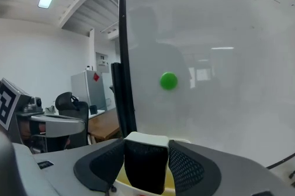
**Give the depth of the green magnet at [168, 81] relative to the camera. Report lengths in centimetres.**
17.0 cm

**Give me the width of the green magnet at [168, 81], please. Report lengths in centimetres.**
3.6 cm

